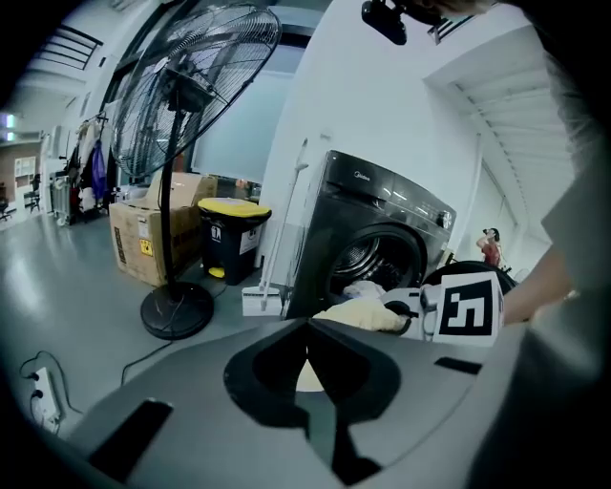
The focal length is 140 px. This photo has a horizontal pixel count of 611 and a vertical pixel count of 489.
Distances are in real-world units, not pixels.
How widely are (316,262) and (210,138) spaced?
1703 millimetres

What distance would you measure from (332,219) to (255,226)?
0.663m

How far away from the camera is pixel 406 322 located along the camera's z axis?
0.159 m

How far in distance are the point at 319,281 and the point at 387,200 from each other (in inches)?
13.42

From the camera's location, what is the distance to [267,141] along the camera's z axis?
3.934 ft

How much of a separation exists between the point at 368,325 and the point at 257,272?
1143mm

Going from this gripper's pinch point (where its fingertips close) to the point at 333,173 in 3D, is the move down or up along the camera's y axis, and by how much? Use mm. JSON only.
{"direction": "up", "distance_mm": 255}

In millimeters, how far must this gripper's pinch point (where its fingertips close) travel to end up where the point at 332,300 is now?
465

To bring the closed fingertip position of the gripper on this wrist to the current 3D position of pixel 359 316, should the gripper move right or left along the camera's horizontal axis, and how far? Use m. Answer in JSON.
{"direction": "right", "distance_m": 0.069}

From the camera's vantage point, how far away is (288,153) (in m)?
0.964

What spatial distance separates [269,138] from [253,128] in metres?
0.203

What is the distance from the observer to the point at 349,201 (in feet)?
1.279

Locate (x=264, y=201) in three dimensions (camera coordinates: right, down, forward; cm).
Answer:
(-30.4, -35.0, 106.9)

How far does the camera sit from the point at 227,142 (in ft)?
3.862

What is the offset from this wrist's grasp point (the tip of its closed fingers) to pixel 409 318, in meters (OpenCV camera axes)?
(0.136, 0.047, 0.049)

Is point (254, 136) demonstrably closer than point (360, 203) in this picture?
No

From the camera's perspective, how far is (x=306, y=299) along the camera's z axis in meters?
0.512

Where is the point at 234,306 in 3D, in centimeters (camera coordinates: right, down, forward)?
(-42.9, 37.2, 79.7)

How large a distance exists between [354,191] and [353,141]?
3.026 ft

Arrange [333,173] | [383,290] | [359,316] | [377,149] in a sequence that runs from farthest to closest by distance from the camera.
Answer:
[377,149]
[383,290]
[333,173]
[359,316]

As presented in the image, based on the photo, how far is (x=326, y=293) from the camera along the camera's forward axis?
0.512 m

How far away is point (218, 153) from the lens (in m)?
1.209

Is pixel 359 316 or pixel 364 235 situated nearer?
pixel 359 316

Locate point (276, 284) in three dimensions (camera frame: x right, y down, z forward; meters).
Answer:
(-0.221, 0.307, 1.118)

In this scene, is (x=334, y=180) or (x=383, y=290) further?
(x=383, y=290)

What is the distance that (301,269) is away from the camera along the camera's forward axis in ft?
1.538

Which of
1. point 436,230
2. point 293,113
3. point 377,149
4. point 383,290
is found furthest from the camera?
point 377,149
